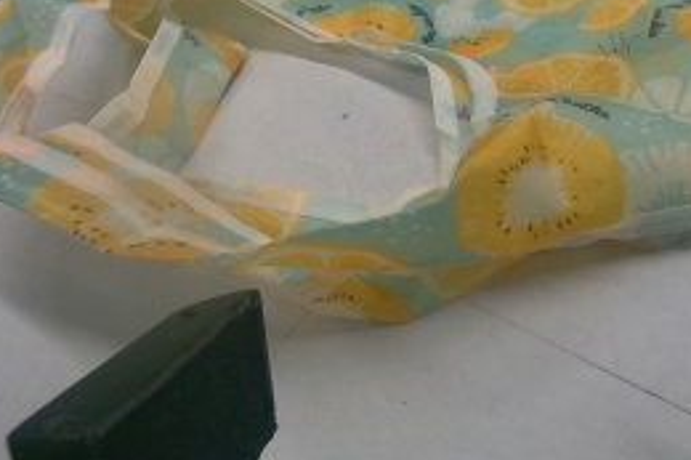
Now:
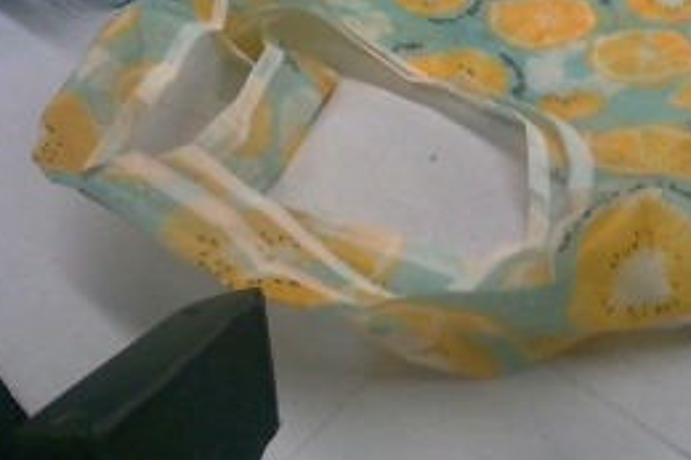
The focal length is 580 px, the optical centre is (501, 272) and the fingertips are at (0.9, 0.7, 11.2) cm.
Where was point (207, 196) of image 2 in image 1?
[86, 168]
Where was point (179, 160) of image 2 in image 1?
[57, 137]
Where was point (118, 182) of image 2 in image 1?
out of view
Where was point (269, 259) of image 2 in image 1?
[156, 224]
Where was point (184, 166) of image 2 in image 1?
[62, 142]
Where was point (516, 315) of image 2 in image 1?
[405, 244]
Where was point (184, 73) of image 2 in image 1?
[75, 58]
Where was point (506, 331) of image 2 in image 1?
[406, 266]
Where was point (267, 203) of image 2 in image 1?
[159, 173]
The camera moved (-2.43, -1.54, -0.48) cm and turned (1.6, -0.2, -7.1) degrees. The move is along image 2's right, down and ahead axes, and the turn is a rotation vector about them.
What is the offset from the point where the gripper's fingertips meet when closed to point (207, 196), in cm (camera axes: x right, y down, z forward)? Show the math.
Match in image 1: (86, 168)
Lens distortion: small
Without the rotation = (86, 168) rotated by (-1.6, 0.2, 7.1) degrees = (106, 135)
Parallax in x = 106 - 207 = -101 px
Pixels from centre = 106 - 501 = -395 px
Depth = (focal length * move right - pixels from centre * move ahead) / parallax = (580 * (-2.43) - (-395) * (-0.48)) / (-101) = (-1409.4 - 189.6) / (-101) = -1599 / (-101) = 15.8 cm
Right of the camera = (x - centre x) * depth / focal length = (207 - 501) * 15.8 / 580 = -8.0 cm
Down from the camera = (y - centre y) * depth / focal length = (196 - 272) * 15.8 / 580 = -2.1 cm
Offset = (right, down, depth) - fingertips = (-8.0, -2.1, 15.8) - (0.9, 0.7, 11.2) = (-8.9, -2.8, 4.6) cm
Would the fingertips close on that exact spot? no
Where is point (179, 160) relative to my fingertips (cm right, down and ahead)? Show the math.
Match in image 1: (57, 137)
Lens distortion: small
Without the rotation = (57, 137) rotated by (-1.6, 0.2, 7.1) degrees = (82, 101)
Parallax in x = 82 - 179 = -97 px
Pixels from centre = 82 - 501 = -419 px
Depth = (focal length * move right - pixels from centre * move ahead) / parallax = (580 * (-2.43) - (-419) * (-0.48)) / (-97) = (-1409.4 - 201.12) / (-97) = -1610.52 / (-97) = 16.6 cm
Right of the camera = (x - centre x) * depth / focal length = (179 - 501) * 16.6 / 580 = -9.2 cm
Down from the camera = (y - centre y) * depth / focal length = (160 - 272) * 16.6 / 580 = -3.2 cm
Offset = (right, down, depth) - fingertips = (-9.2, -3.2, 16.6) - (0.9, 0.7, 11.2) = (-10.1, -3.9, 5.4) cm
Would the fingertips close on that exact spot? no
